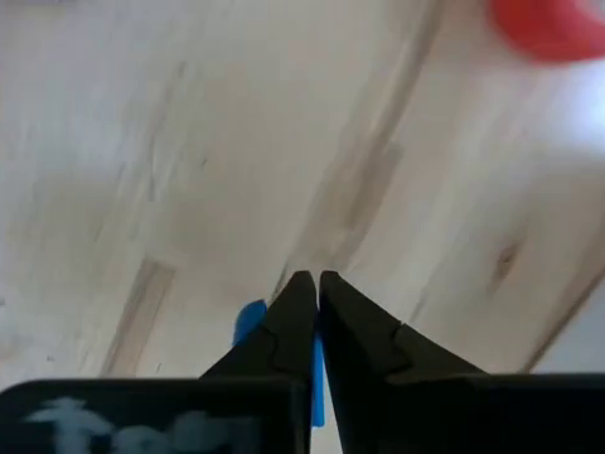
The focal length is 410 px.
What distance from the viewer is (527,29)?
13.0cm

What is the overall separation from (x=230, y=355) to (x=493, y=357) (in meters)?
0.146

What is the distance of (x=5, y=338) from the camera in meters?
0.115

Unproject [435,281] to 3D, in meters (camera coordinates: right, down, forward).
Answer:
(0.050, 0.021, 0.156)

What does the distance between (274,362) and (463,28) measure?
0.126m

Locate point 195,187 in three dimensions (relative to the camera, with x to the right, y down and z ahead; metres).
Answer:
(-0.032, -0.012, 0.122)

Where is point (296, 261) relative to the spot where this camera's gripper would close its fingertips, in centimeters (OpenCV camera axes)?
(-0.8, -0.7, 2.8)

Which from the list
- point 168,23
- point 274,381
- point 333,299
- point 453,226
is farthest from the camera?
point 453,226

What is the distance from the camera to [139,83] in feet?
0.364

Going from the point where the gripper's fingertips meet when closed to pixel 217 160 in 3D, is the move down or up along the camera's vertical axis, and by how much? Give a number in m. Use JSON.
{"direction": "up", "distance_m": 0.038}

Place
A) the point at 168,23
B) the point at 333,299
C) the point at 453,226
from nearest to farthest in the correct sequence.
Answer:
the point at 333,299
the point at 168,23
the point at 453,226

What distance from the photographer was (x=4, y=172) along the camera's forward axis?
106mm

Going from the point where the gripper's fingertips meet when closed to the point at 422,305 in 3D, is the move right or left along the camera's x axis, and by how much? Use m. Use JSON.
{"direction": "right", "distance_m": 0.040}

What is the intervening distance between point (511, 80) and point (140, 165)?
127mm

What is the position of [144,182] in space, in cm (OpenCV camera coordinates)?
(-4.6, -1.3, 11.7)

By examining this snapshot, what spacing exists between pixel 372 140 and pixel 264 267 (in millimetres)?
55

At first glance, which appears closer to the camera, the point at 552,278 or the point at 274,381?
the point at 274,381

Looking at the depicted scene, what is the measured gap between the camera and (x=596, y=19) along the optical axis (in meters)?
0.121

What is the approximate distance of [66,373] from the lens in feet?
0.403

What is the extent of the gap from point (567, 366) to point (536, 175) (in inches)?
3.38

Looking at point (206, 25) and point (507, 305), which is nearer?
point (206, 25)

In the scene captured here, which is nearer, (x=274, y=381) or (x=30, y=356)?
(x=274, y=381)

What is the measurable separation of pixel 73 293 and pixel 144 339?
0.026 m

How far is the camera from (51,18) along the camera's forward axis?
0.101 metres

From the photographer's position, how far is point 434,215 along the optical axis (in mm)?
149

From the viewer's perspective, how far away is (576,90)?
0.154 meters

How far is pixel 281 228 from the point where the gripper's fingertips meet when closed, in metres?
0.032
